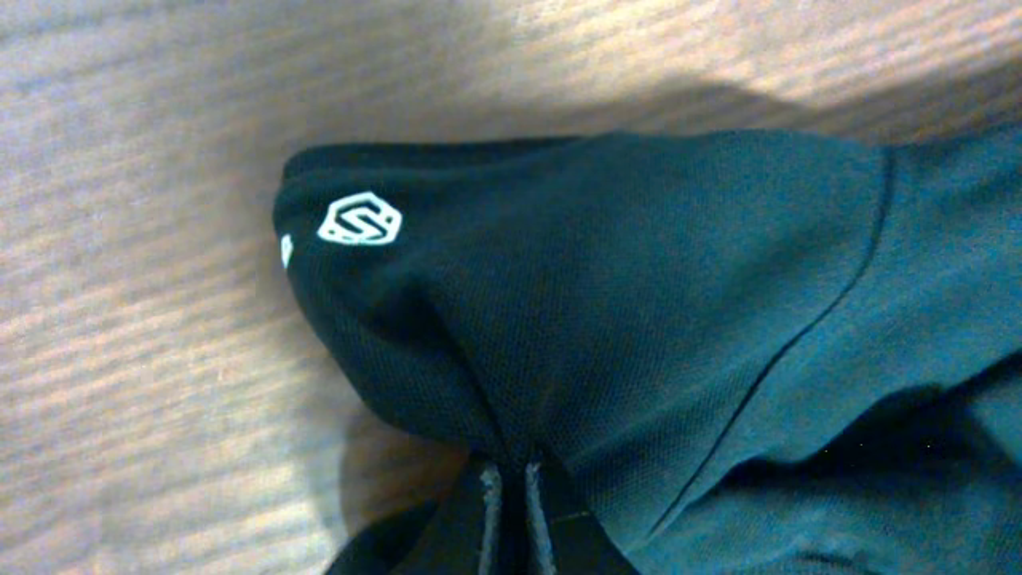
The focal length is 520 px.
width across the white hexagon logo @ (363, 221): 14 mm.
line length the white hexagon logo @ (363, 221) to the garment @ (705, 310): 93 mm.
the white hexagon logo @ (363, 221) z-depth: 135 mm.
